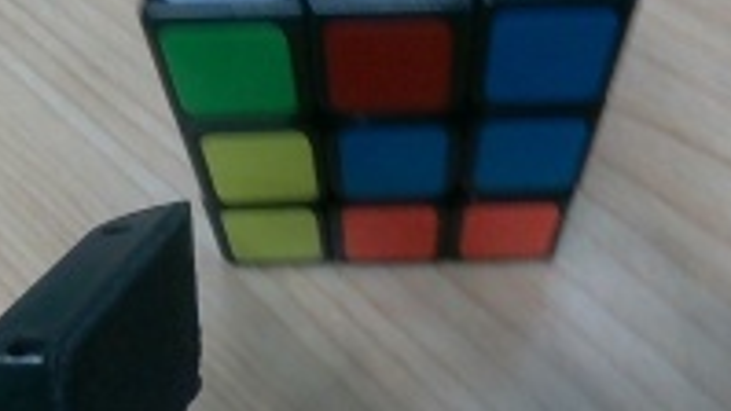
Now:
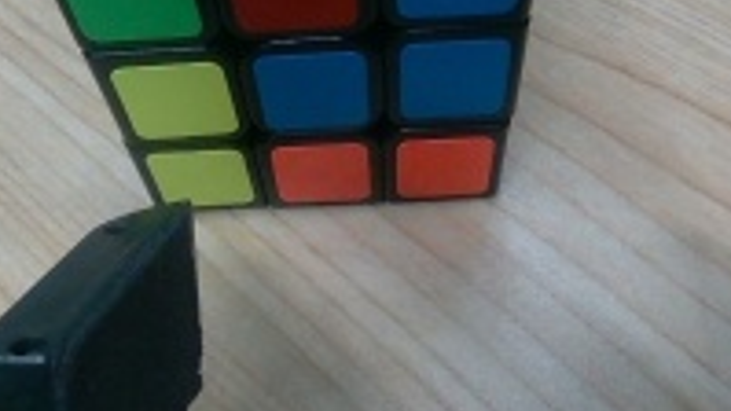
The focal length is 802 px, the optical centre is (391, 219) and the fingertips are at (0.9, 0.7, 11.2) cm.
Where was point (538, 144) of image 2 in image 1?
[597, 210]
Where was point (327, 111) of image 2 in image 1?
[404, 181]
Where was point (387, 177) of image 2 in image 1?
[452, 240]
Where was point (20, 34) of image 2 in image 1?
[86, 81]
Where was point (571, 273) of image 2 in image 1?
[621, 332]
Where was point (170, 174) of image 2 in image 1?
[243, 231]
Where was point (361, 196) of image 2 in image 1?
[425, 256]
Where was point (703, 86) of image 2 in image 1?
out of view
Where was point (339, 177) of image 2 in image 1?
[406, 238]
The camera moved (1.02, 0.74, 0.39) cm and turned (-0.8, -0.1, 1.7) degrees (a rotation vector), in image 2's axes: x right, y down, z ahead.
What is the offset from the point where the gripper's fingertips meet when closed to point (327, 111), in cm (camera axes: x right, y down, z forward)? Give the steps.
In image 1: (404, 181)
Lens distortion: small
Corrected for the turn = (404, 181) rotated by (0.8, 0.1, -1.7) degrees = (404, 169)
Disparity in x = 404 - 327 = 77 px
Pixels from centre = 404 - 391 = 13 px
Depth = (focal length · move right - pixels from centre · move ahead) / disparity = (802 · 1.02 - 13 · 0.39) / 77 = (818.04 - 5.07) / 77 = 812.97 / 77 = 10.6 cm
Right of the camera = (x - centre x) · depth / focal length = (327 - 391) · 10.6 / 802 = -0.8 cm
Down from the camera = (y - centre y) · depth / focal length = (111 - 219) · 10.6 / 802 = -1.4 cm
Offset = (right, down, depth) - fingertips = (-0.8, -1.4, 10.6) - (0.9, 0.7, 11.2) = (-1.7, -2.1, -0.6) cm
Between the fingers? no
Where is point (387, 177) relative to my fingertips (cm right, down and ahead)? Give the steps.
In image 1: (452, 240)
Lens distortion: small
Corrected for the turn = (452, 240) rotated by (0.8, 0.1, -1.7) degrees = (454, 227)
Disparity in x = 454 - 387 = 67 px
Pixels from centre = 454 - 391 = 63 px
Depth = (focal length · move right - pixels from centre · move ahead) / disparity = (802 · 1.02 - 63 · 0.39) / 67 = (818.04 - 24.57) / 67 = 793.47 / 67 = 11.8 cm
Right of the camera = (x - centre x) · depth / focal length = (387 - 391) · 11.8 / 802 = -0.1 cm
Down from the camera = (y - centre y) · depth / focal length = (177 - 219) · 11.8 / 802 = -0.6 cm
Offset = (right, down, depth) - fingertips = (-0.1, -0.6, 11.8) - (0.9, 0.7, 11.2) = (-1.0, -1.3, 0.6) cm
Between the fingers? maybe
